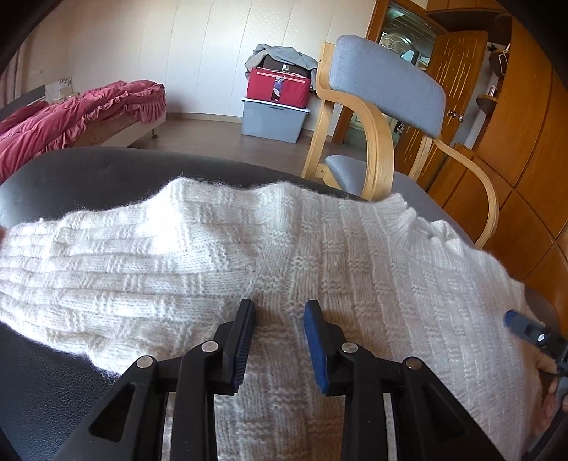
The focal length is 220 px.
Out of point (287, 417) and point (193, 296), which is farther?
point (193, 296)

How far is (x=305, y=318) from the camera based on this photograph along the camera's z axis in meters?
0.111

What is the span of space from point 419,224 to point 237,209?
19.9cm

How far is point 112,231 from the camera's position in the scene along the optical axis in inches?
5.16

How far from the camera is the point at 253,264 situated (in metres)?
0.137

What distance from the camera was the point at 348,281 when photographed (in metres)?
0.142

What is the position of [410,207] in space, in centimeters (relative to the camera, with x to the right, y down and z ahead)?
(14.0, -4.2, 20.0)

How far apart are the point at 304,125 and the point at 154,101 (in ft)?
4.835

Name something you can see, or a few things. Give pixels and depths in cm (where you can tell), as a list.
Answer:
- red box (261,86): 140.1 cm
- white knitted sweater (319,255): 15.1 cm
- red cover (71,117)

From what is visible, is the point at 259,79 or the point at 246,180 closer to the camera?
the point at 246,180

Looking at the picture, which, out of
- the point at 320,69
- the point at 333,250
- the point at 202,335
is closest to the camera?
the point at 202,335

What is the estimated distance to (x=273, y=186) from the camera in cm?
18.5

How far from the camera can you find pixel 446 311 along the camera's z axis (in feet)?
0.452

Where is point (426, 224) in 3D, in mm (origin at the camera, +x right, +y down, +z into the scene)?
(180, -28, 223)

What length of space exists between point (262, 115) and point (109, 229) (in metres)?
1.843

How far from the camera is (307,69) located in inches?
50.24

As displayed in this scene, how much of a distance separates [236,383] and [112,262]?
0.369 ft

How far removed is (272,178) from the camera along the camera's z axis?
23.1cm
